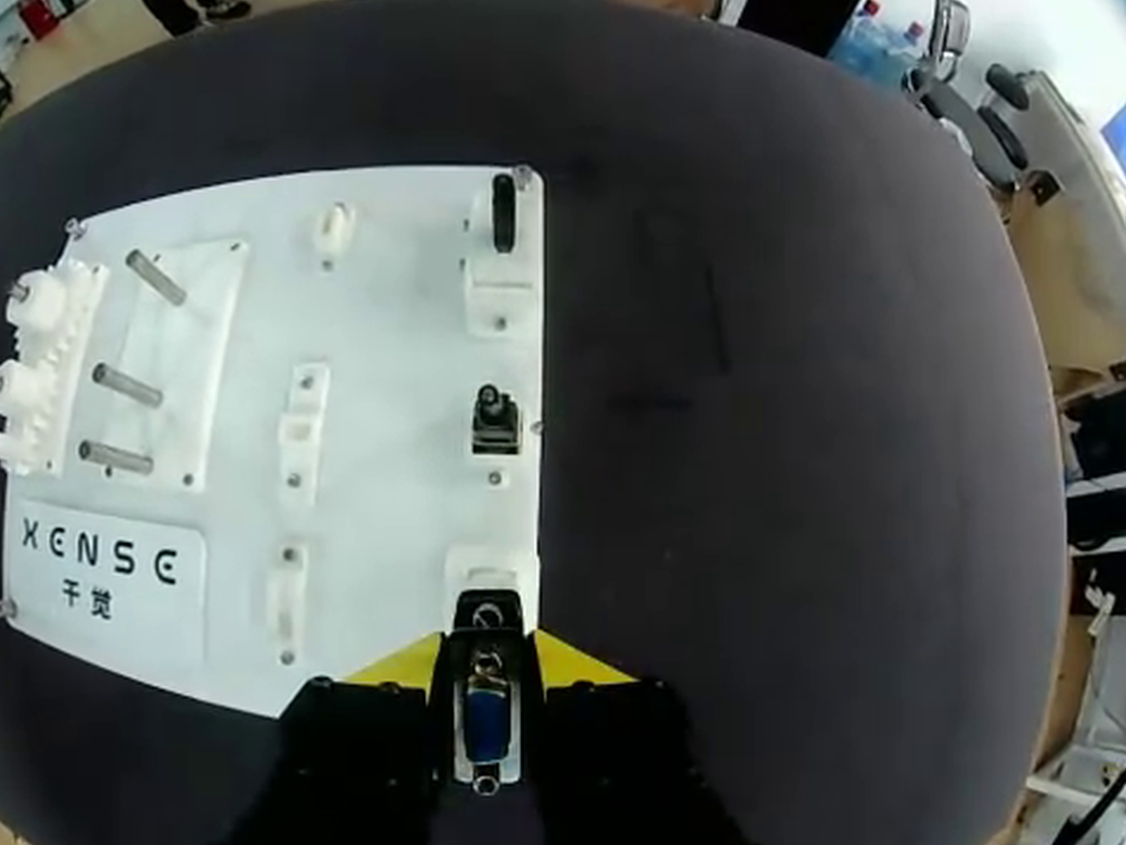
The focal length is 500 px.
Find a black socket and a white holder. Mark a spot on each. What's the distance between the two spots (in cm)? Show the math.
Black socket: pixel (493, 420), depth ≈ 17.1 cm
White holder: pixel (502, 304), depth ≈ 18.6 cm
Gap across the image ≈ 4.6 cm
Depth gap = 18.6 − 17.1 = 1.5 cm
Straight-line distance = √(gap across the image² + depth gap²) = √(4.6² + 1.5²) = 4.8 cm
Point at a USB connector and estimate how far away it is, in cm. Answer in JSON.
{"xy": [483, 723], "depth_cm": 9.5}
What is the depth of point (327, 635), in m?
0.178
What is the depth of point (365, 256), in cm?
20.3
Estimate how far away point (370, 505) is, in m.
0.187
